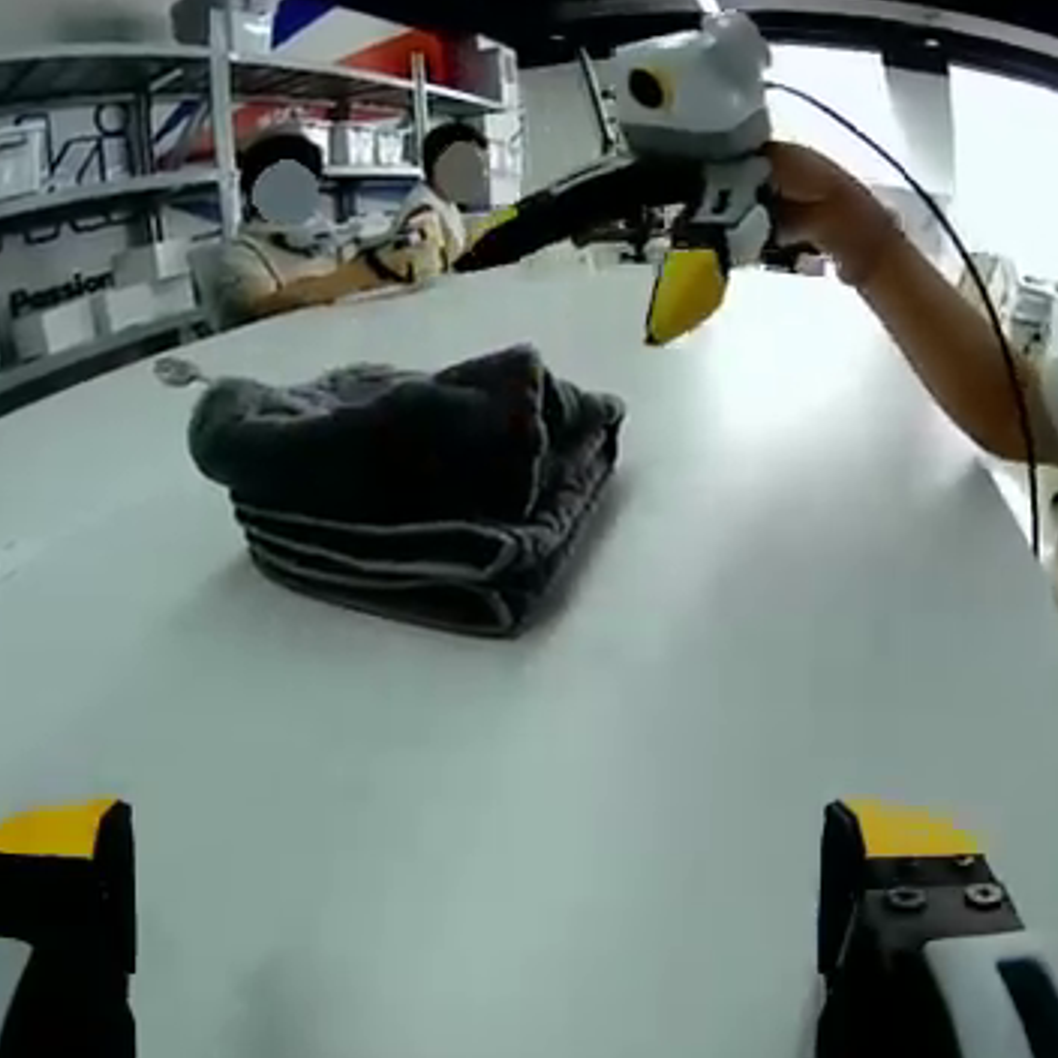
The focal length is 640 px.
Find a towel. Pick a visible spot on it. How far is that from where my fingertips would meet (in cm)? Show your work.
Where the fingertips would meet: pixel (495, 765), depth ≈ 12.4 cm
Towel: pixel (431, 500), depth ≈ 25.3 cm
Ahead = object depth - fingertip depth = 25.3 - 12.4 = 12.9 cm
Right of the fingertips ≈ -2.8 cm
Down from the fingertips ≈ -5.9 cm
Straight-line distance = √(ahead² + right² + down²) = √(12.9² + (-2.8)² + (-5.9)²) = 14.5 cm
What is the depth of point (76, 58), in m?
1.426
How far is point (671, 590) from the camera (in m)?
0.277
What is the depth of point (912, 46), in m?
3.191
